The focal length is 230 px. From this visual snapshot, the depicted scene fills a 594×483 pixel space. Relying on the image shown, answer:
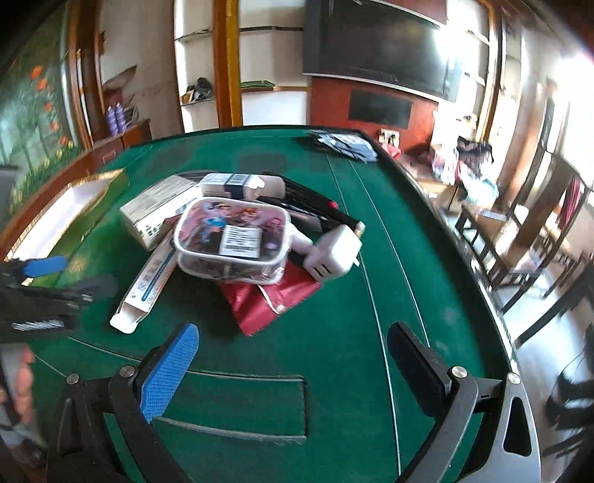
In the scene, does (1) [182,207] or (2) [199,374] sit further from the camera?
(1) [182,207]

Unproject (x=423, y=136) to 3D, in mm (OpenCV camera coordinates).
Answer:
(1107, -1021, 1510)

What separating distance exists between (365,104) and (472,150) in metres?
0.927

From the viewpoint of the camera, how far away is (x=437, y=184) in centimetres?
136.5

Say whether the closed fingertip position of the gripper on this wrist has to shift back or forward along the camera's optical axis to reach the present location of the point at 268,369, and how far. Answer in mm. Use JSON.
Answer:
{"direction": "forward", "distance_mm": 29}

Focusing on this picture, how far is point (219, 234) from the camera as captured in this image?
182mm

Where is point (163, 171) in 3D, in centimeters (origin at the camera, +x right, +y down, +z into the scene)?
(-27.9, -18.3, 40.9)

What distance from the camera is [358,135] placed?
1.850ft

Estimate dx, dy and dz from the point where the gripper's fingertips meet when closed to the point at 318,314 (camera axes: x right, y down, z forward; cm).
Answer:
(2.1, 1.4, 6.3)

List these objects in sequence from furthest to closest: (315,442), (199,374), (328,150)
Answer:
(328,150) → (199,374) → (315,442)

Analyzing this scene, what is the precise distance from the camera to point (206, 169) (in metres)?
0.399

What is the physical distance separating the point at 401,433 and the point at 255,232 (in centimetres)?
20.0

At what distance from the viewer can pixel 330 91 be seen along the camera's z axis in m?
1.277

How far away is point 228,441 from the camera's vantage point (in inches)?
4.56

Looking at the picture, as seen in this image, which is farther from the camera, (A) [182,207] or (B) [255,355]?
(A) [182,207]

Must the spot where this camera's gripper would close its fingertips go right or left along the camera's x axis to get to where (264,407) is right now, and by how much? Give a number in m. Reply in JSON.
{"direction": "left", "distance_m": 0.022}

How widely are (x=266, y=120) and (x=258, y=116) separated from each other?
6.9cm

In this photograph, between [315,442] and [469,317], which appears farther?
[469,317]

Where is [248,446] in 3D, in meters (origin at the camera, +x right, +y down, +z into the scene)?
(-0.030, 0.130, 0.115)

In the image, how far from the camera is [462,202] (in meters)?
1.363

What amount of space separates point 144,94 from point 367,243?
1.946m

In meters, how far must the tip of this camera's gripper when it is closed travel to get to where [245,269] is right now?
0.065

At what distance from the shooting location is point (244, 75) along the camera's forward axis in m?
1.176

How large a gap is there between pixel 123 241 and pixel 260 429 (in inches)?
11.39

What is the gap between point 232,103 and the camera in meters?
1.252

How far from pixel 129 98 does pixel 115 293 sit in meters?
1.913

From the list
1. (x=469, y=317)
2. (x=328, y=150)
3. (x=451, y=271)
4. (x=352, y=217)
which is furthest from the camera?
(x=328, y=150)
